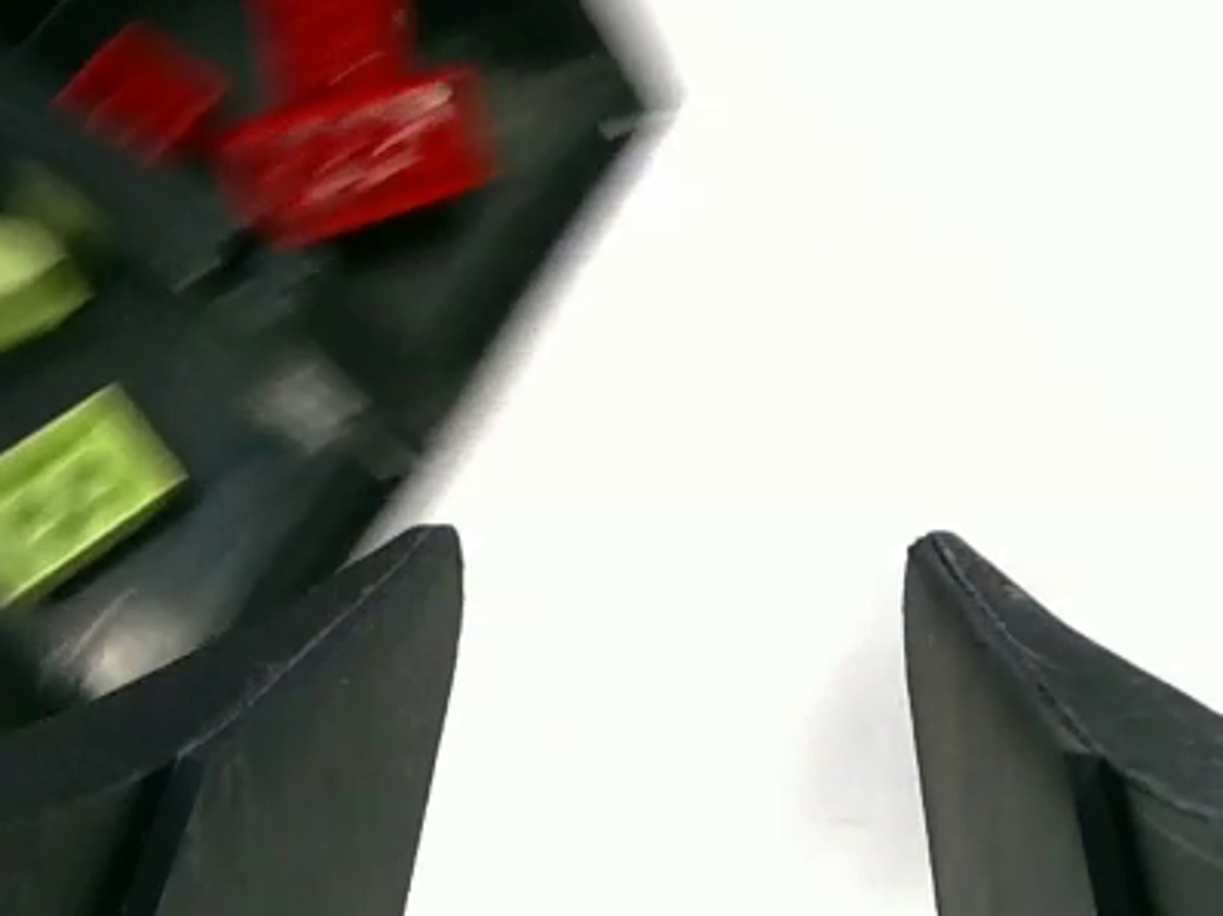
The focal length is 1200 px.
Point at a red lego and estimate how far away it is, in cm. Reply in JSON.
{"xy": [357, 157], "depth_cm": 32.0}
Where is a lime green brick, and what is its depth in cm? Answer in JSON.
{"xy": [78, 485], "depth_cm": 30.0}
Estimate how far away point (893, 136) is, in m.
0.40
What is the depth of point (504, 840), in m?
0.33
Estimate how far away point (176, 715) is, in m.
0.09
